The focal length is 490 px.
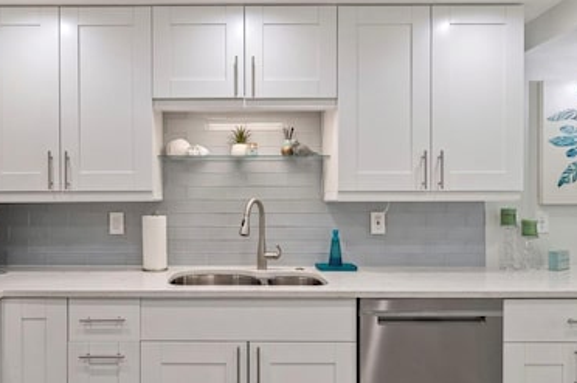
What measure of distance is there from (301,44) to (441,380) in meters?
1.69

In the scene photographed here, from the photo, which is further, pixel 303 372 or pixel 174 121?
pixel 174 121

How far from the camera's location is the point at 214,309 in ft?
6.89

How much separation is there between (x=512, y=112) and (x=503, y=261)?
859mm

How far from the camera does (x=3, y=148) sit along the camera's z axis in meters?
2.30

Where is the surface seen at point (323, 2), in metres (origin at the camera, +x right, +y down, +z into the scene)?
(0.16, -0.93, 2.47)

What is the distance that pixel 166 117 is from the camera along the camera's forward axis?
273 centimetres

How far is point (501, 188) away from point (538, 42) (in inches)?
32.9

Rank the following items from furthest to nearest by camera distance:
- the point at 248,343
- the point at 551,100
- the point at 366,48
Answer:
the point at 551,100
the point at 366,48
the point at 248,343

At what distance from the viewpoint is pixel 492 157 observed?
2.59 metres

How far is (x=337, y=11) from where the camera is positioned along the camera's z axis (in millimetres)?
2505

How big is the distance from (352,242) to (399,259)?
0.28 meters

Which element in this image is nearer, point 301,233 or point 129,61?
point 129,61

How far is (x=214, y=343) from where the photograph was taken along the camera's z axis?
2.10m

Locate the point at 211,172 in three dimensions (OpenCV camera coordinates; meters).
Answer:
(-0.45, -0.11, 2.76)

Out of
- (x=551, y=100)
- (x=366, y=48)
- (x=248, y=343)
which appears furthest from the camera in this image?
(x=551, y=100)

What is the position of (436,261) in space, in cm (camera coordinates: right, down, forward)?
(82, 40, 289)

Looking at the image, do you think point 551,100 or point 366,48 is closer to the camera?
point 366,48

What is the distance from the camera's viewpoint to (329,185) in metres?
2.68

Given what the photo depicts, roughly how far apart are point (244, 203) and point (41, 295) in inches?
47.0

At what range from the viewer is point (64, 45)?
2336 millimetres

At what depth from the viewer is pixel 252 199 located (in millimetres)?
2687

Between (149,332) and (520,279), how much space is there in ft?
5.87
